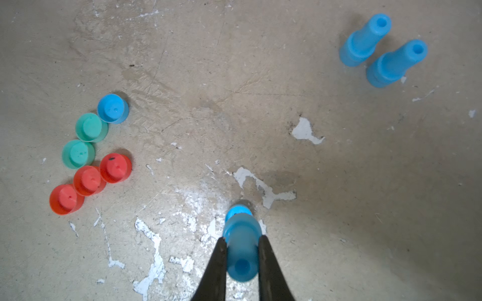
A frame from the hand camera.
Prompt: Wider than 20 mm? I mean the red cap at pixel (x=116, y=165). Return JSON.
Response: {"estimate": true}

